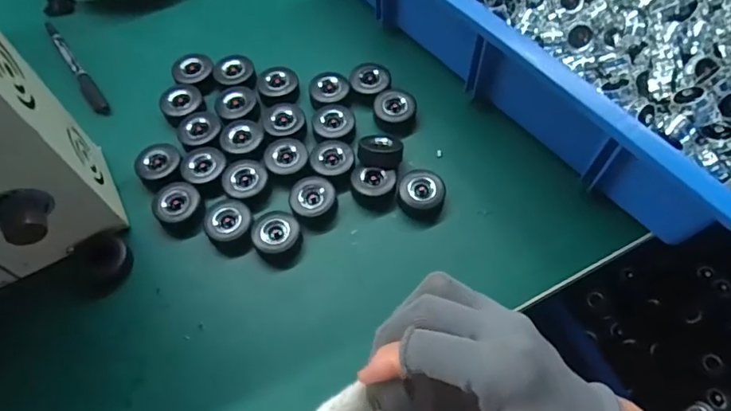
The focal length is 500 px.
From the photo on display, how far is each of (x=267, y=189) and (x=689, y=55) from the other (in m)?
0.344

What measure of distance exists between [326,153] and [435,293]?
0.546 feet

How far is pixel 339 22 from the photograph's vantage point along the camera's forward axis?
52.7cm

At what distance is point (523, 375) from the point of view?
0.247 m

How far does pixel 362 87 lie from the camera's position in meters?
0.448

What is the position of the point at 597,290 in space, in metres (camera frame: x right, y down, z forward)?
(0.289, 0.106, 0.619)

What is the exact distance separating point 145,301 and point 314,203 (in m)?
0.146

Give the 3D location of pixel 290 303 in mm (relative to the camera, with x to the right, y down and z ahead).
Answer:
(-57, 74, 375)

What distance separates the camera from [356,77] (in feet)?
1.470

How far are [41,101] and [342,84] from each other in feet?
0.758

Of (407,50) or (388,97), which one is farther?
(407,50)

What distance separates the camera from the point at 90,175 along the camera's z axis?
35.8 centimetres

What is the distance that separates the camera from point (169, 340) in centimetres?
35.9

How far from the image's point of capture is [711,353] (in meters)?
0.585

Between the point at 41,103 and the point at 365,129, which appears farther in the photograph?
the point at 365,129

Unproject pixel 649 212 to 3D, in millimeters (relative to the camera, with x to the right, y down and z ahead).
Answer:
(212, 5, 371)

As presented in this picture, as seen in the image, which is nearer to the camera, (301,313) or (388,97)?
(301,313)

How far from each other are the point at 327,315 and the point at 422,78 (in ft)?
0.820

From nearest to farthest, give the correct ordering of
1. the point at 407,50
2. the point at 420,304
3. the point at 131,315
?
the point at 420,304
the point at 131,315
the point at 407,50

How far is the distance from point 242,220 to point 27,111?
15.4 cm

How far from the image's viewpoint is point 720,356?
0.584 m

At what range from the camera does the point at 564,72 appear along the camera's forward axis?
35.0cm

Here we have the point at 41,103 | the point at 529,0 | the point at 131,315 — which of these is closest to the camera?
the point at 41,103
